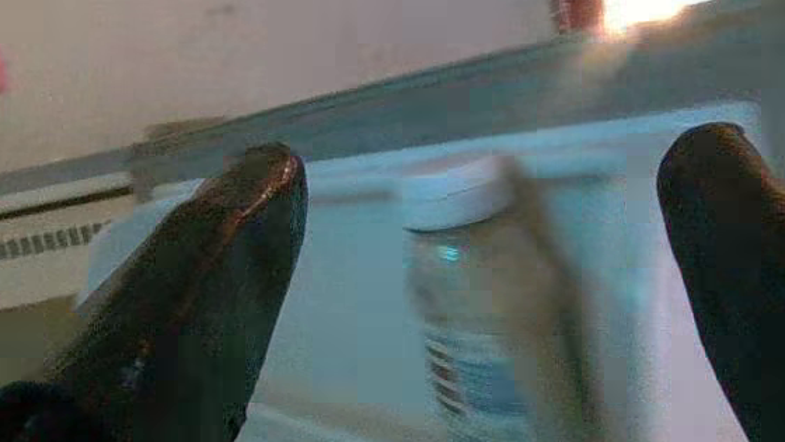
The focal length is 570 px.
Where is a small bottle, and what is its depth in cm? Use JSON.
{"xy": [485, 289], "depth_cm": 16.4}
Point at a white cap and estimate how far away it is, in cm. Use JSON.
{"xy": [452, 191], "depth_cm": 16.7}
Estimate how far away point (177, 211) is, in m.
0.076
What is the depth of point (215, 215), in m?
0.074
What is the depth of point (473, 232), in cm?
16.6
